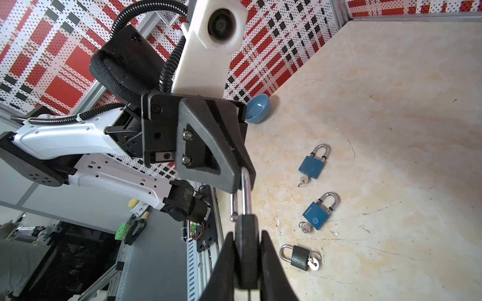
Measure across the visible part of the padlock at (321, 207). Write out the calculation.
Physical span: about 7.5 cm
Opposite edges: (309, 223), (334, 192)
Span in pixels = sqrt((334 - 309)^2 + (223 - 192)^2) = 40 px
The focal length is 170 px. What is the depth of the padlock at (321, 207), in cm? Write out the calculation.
Distance = focal length * physical span / span in pixels = 170 * 7.5 / 40 = 31.9 cm
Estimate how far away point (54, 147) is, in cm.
27.8
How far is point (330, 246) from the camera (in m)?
0.293
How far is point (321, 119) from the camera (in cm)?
44.9
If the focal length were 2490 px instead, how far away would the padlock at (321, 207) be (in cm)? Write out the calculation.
Distance = focal length * physical span / span in pixels = 2490 * 7.5 / 40 = 466.9 cm
